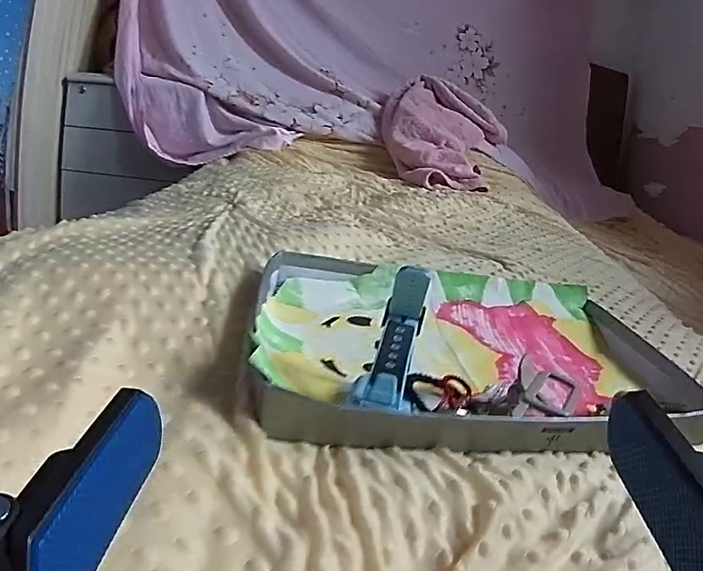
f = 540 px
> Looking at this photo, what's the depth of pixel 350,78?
Roughly 155.5 cm from the viewpoint.
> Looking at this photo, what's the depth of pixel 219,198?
Roughly 74.5 cm from the viewpoint.
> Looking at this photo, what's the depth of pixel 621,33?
Roughly 172.2 cm from the viewpoint.
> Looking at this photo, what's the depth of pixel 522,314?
Roughly 53.2 cm from the viewpoint.
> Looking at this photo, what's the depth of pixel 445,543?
Roughly 24.3 cm from the viewpoint.
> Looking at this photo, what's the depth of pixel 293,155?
Roughly 130.3 cm from the viewpoint.
